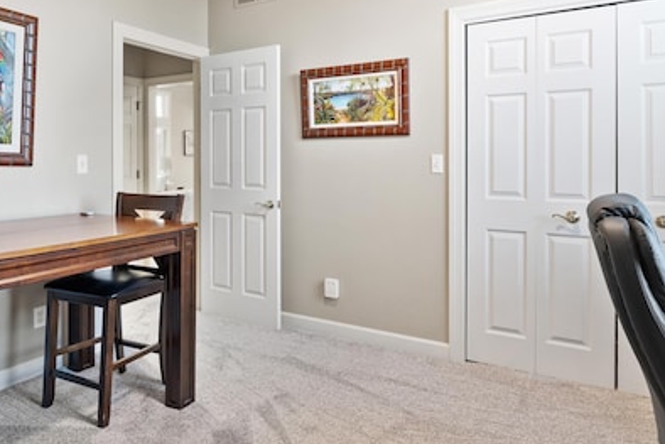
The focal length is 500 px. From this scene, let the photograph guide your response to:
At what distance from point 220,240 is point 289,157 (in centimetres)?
85

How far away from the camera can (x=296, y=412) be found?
2.43 m

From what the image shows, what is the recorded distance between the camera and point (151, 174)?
583 cm

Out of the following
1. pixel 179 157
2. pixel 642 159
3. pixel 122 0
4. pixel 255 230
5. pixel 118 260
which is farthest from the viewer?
pixel 179 157

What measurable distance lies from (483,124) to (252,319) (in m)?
2.10

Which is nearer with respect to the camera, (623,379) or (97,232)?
(97,232)

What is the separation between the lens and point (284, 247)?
3.67 meters

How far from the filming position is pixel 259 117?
3542 mm

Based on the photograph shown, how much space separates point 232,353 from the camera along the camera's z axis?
3134 millimetres

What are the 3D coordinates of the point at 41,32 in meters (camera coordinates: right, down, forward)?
(-1.63, -1.06, 2.65)

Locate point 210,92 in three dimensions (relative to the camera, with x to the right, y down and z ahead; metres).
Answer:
(-0.95, -1.00, 3.74)

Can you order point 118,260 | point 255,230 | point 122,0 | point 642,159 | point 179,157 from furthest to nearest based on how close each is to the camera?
1. point 179,157
2. point 255,230
3. point 122,0
4. point 642,159
5. point 118,260

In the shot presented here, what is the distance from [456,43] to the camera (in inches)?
114

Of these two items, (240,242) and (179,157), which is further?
(179,157)

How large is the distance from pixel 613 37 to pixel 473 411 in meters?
1.99

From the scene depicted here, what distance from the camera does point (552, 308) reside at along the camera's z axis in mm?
2849

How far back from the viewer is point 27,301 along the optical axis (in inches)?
108

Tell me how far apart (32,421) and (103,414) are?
0.36 metres

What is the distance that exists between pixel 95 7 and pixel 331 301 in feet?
7.97

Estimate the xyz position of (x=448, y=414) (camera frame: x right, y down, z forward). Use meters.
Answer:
(0.54, 0.89, 2.48)

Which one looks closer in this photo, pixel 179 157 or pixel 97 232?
pixel 97 232

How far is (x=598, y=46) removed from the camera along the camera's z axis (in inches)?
102

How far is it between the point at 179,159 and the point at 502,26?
4608mm
